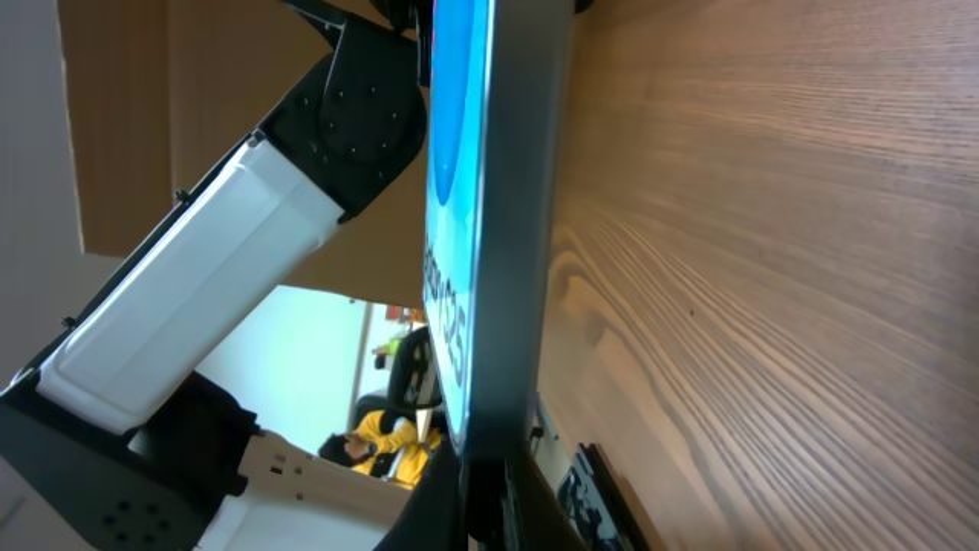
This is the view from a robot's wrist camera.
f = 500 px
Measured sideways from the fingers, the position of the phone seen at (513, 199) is 0.3cm to the right.
